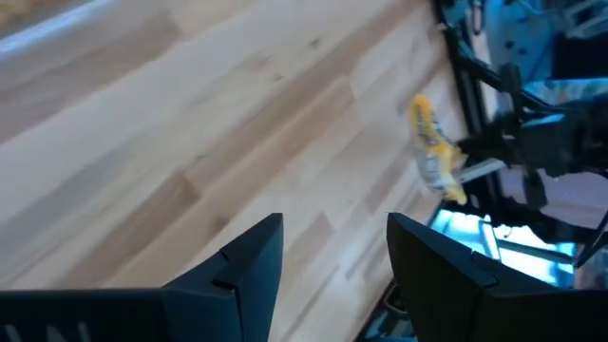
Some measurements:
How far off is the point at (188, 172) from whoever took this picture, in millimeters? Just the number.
307
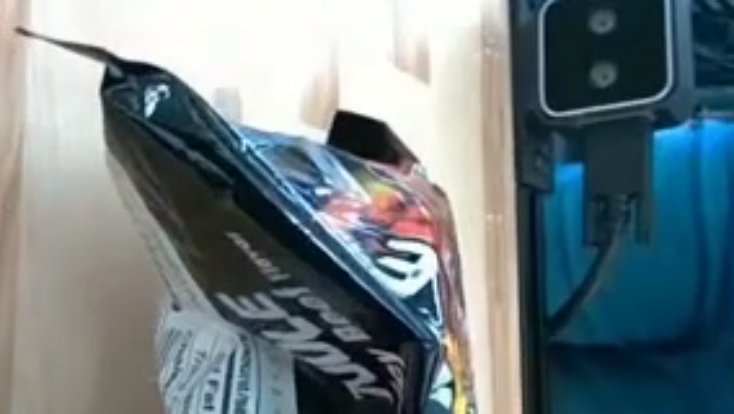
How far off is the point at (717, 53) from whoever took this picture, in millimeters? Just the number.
1264
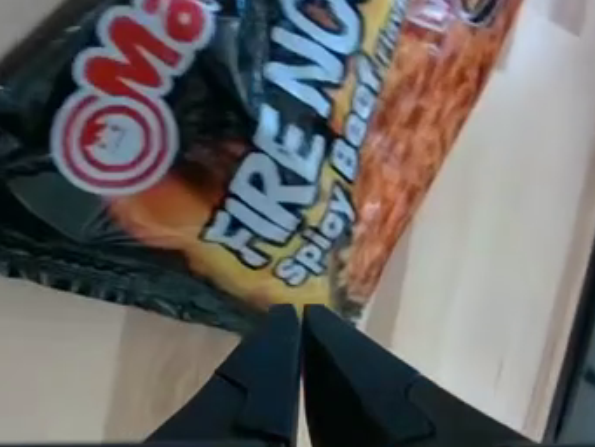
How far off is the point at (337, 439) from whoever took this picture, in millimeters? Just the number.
78
